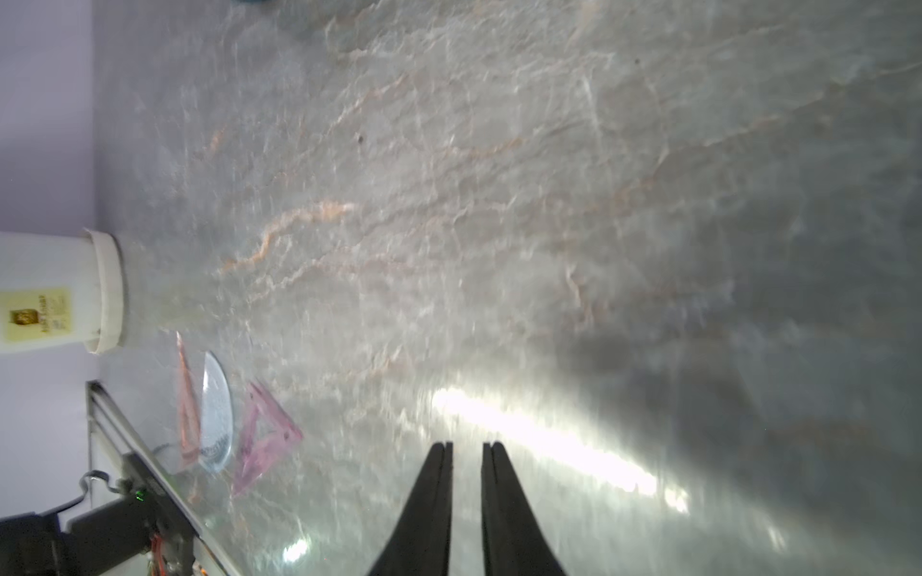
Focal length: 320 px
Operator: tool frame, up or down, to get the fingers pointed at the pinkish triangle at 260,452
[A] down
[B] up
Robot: A
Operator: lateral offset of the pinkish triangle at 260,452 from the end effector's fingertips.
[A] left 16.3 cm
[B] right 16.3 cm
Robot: A
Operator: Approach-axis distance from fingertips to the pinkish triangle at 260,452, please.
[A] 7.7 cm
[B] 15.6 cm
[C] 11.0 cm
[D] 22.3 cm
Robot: C
